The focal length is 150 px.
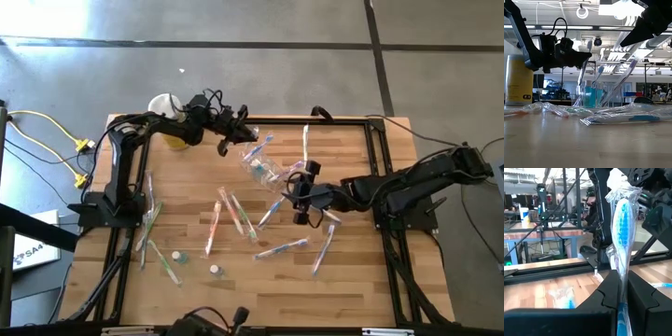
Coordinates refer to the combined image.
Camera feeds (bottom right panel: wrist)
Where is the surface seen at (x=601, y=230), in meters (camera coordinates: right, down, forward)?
(0.051, -0.077, 0.547)

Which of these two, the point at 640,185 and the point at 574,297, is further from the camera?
the point at 574,297

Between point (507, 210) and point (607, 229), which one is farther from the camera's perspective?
point (507, 210)

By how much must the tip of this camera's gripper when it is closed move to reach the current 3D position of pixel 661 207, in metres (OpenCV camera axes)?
(0.104, -0.097, 0.141)

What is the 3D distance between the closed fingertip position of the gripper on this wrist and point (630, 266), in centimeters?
54.7

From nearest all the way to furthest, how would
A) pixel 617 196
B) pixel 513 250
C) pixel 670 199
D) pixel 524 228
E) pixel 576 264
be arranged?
pixel 617 196 → pixel 670 199 → pixel 576 264 → pixel 513 250 → pixel 524 228

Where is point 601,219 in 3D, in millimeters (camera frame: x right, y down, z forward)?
(50, -120, 553)

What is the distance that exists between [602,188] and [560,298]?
0.392 metres

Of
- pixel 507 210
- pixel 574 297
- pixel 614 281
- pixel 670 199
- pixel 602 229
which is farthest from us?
pixel 507 210

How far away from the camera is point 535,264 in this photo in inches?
26.10

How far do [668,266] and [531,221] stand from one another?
1921mm

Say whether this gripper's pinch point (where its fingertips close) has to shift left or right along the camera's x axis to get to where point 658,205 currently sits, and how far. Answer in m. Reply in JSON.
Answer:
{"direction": "right", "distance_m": 0.099}

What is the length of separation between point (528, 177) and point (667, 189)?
190.82 inches

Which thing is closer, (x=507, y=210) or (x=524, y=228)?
(x=524, y=228)

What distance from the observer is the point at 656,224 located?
0.861 feet

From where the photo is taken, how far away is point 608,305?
5.9 centimetres

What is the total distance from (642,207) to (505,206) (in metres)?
4.791

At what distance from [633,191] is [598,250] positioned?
1.580ft

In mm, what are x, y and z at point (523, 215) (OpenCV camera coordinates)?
(-833, -475, 2098)

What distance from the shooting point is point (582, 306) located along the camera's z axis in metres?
0.061

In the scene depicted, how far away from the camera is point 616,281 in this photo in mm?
84

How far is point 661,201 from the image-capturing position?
0.279 metres

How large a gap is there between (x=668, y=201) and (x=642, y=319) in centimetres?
27.7

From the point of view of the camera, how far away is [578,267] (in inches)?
22.84

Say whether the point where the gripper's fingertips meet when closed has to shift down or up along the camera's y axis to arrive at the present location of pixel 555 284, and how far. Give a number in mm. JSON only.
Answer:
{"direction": "down", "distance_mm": 84}

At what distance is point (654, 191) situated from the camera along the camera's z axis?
33.0cm

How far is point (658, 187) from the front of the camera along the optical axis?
0.331 meters
